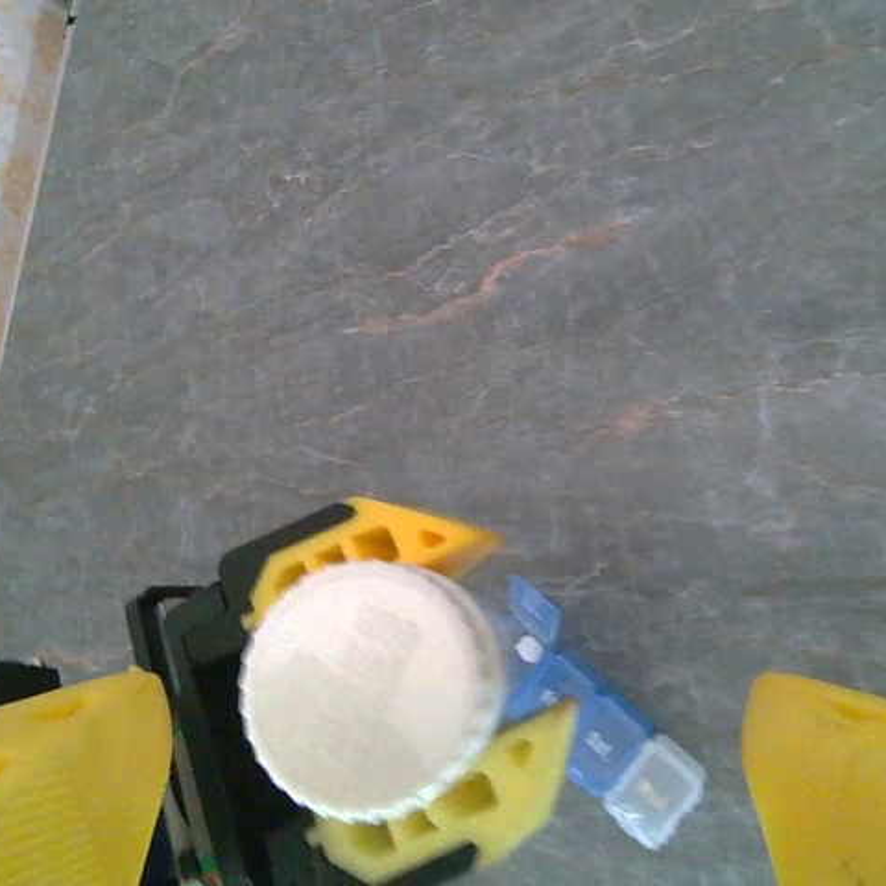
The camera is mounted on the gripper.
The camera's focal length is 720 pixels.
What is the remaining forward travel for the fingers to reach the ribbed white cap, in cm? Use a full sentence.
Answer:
The along-axis distance from the fingertips to the ribbed white cap works out to 1.8cm.
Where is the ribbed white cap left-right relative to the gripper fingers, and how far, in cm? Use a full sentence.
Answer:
With respect to the gripper tips, the lateral displacement of the ribbed white cap is 1.4cm left.
